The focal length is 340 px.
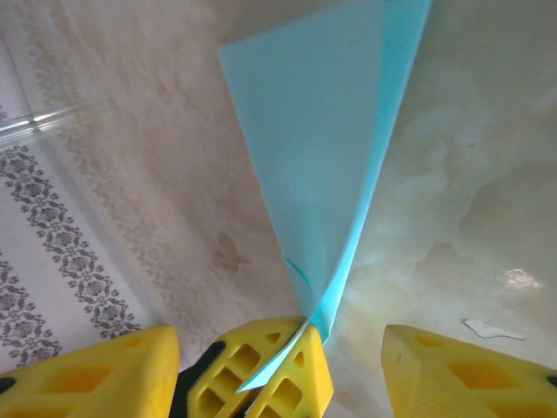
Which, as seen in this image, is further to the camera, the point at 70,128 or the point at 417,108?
the point at 70,128

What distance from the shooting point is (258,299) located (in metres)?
0.235

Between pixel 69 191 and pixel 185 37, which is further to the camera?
pixel 69 191

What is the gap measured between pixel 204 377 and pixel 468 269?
110mm

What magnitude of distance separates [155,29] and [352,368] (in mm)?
199

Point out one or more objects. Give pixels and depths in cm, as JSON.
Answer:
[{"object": "paper", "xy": [322, 157], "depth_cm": 11.8}]

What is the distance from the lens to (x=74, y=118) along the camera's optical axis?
1.333 ft

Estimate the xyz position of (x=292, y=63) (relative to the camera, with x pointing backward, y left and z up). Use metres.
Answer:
(-0.108, -0.005, 0.047)

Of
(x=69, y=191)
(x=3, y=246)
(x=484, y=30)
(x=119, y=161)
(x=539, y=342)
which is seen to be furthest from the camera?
(x=69, y=191)

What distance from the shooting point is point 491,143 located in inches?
3.08

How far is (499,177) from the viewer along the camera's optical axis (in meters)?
0.080

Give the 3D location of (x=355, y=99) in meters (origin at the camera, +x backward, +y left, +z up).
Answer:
(-0.097, -0.022, 0.032)

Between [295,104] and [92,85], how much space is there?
24.6 cm

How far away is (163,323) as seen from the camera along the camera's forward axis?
27.17 inches

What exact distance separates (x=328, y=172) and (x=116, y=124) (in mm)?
238

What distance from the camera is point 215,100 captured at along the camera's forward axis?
15.6cm

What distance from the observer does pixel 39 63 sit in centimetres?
39.6

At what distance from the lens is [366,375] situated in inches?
6.82
